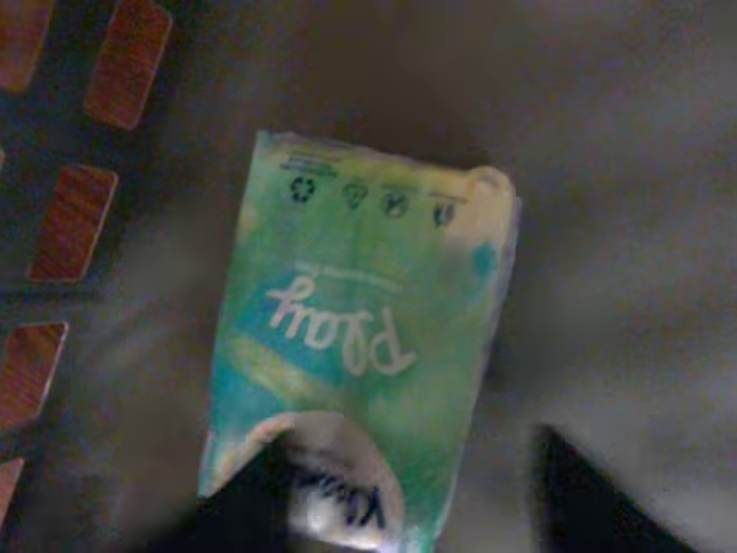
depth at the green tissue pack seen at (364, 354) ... 10 centimetres.
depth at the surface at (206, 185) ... 16 centimetres.
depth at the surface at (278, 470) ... 10 centimetres.
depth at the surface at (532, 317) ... 14 centimetres.
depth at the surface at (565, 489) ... 9 centimetres.
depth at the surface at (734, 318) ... 12 centimetres.
